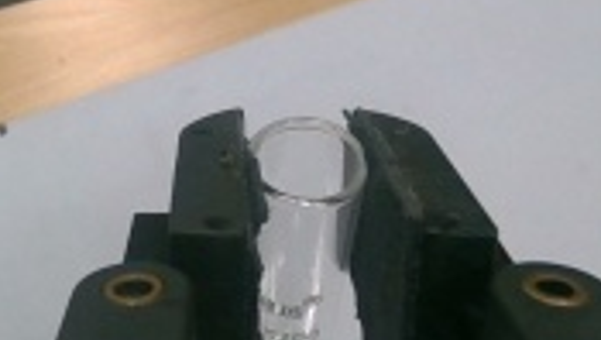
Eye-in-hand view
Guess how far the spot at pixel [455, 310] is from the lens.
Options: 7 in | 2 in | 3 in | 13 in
3 in
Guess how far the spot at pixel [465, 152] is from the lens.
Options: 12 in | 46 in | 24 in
12 in
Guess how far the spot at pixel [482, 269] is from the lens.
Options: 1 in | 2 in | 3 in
3 in
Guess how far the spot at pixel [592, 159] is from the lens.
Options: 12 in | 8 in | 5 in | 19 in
12 in
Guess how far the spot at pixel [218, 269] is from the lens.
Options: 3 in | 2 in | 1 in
3 in
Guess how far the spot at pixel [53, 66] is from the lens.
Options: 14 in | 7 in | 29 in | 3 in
14 in
